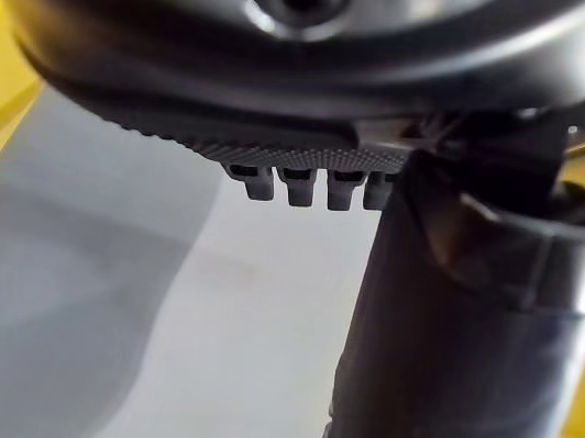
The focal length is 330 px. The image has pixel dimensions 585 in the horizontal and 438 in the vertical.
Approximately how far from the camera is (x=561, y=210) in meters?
0.04

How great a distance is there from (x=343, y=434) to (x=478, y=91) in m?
0.07

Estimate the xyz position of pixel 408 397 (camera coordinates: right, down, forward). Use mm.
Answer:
(20, 30, 53)

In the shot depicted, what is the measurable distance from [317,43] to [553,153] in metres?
0.04

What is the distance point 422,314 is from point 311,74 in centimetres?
4.0

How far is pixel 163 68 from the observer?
0.05 metres

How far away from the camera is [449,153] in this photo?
51 millimetres

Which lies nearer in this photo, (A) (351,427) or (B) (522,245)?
(B) (522,245)

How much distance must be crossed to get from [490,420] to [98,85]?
8.1 centimetres

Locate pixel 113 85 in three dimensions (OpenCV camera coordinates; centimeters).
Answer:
(-2.7, -2.1, 5.4)

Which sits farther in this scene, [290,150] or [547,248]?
[290,150]

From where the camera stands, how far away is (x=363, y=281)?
0.223 ft

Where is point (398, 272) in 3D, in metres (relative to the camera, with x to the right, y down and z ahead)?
(0.018, 0.009, 0.054)

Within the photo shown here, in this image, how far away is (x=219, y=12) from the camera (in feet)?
0.15

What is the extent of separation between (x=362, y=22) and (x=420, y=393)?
0.188 ft

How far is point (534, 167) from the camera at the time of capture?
45mm

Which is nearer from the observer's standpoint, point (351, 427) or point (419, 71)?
point (419, 71)

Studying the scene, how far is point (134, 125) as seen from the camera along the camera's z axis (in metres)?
0.06

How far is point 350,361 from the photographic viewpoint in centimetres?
6.6

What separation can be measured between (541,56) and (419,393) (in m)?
0.05

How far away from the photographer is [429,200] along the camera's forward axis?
0.05 metres
